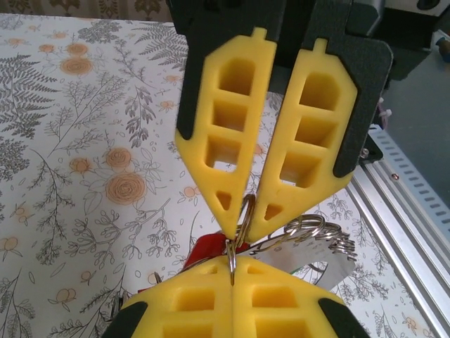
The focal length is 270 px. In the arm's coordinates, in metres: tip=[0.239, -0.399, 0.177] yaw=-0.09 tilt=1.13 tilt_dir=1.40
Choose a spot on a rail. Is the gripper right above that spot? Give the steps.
Rail: pixel (401, 204)
Spot straight below the gripper: (199, 336)
Error right in the picture ≈ 0.245 m
Error up in the picture ≈ 0.147 m
Picture right, in the arm's axes = (cos(yaw), sin(yaw)) = (cos(-0.09), sin(-0.09)) = (0.996, -0.090)
Picture up, in the arm's axes = (-sin(yaw), cos(yaw)) = (0.090, 0.996)
Move = error right · picture right + error up · picture up = 0.245 · (0.996, -0.090) + 0.147 · (0.090, 0.996) = (0.257, 0.124) m
Goal = tip + move = (0.239, -0.399) + (0.257, 0.124) = (0.496, -0.275) m
Length of the move = √(0.257² + 0.124²) = 0.285 m
Lined up (within 0.02 m)? 0.285 ≥ 0.02, so no
